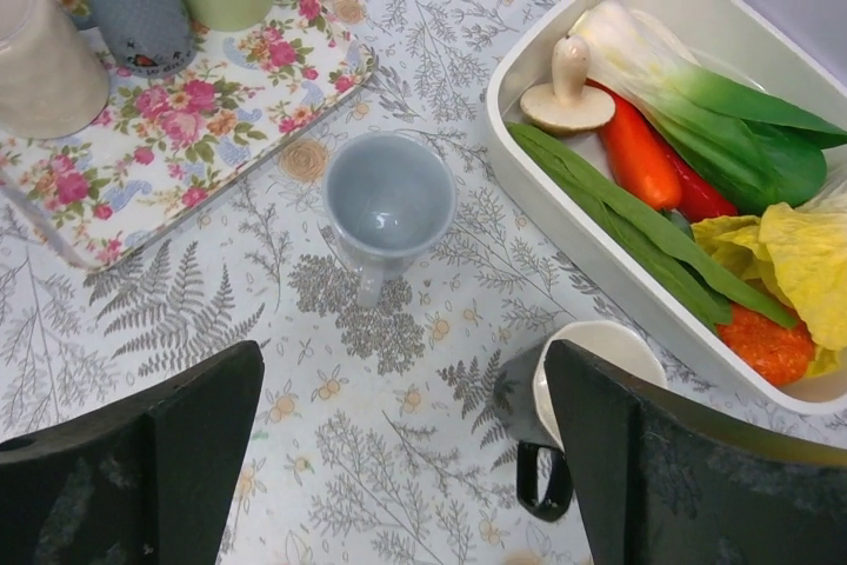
If the photo were rotated 180 degrees, which side of the handle at pixel (548, 509) would the mug at pixel (388, 191) be on, left or right? right
A tray lid slides in from the camera's right side. Which is hidden first: the mug at pixel (388, 191) or the handle at pixel (548, 509)? the handle
For a narrow frame that holds only half the photo, right or left, which half should go in so the part of the floral tray at pixel (108, 183) is excluded? right
